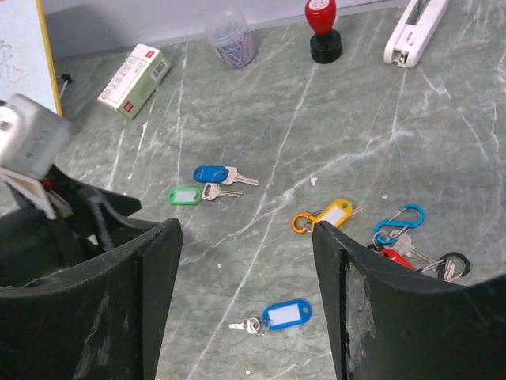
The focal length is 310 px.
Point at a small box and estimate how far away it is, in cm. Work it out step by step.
Position in the image: (145, 67)
Edge pixels: (114, 109), (158, 50)
Apparent size = √((158 − 114)² + (109 − 50)²) = 74 px
True size ≈ 11.1 cm
Distance = focal length × true size / apparent size = 310 × 11.1 / 74 = 46.5 cm
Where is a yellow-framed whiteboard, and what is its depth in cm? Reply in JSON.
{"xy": [27, 67], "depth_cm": 47.8}
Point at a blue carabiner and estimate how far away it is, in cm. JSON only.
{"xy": [394, 223], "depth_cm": 30.0}
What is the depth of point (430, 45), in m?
0.37
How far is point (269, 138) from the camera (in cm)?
39.1
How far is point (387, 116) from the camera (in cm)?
35.3
